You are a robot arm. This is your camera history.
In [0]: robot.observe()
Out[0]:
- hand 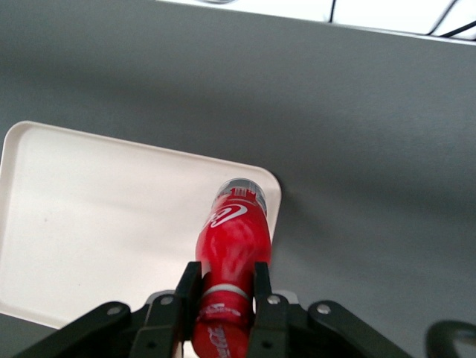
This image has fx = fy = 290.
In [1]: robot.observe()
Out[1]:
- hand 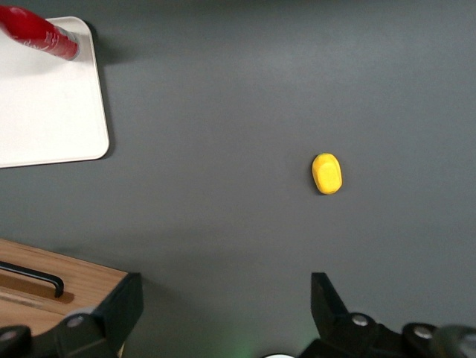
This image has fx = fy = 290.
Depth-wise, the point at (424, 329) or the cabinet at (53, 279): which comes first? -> the point at (424, 329)
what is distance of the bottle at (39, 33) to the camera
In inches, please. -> 16.5 inches
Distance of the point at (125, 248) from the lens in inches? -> 24.3 inches
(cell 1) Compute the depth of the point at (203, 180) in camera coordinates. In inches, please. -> 23.2 inches
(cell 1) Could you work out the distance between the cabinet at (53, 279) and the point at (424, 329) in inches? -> 22.8 inches
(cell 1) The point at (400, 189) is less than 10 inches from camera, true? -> no
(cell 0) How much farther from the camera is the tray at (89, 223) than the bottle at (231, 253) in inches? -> 9.3 inches
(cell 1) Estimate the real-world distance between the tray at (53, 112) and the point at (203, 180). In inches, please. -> 13.0 inches
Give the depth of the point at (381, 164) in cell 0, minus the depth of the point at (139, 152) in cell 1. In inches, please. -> -9.4 inches
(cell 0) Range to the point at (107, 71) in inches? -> 14.9 inches
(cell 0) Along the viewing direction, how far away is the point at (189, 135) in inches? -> 14.5 inches
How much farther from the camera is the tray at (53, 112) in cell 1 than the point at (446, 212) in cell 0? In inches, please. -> 9.2 inches
